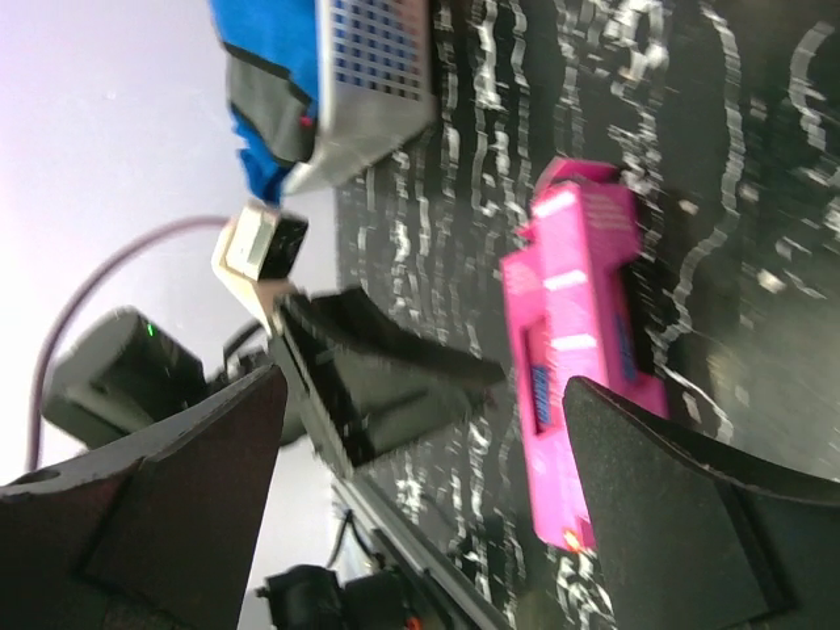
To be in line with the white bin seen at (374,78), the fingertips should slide 3.5 centimeters left.
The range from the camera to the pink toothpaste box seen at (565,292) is 24.5 centimeters.
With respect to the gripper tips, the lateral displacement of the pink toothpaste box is 6.9 centimeters right.
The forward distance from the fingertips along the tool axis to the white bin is 31.0 centimeters.
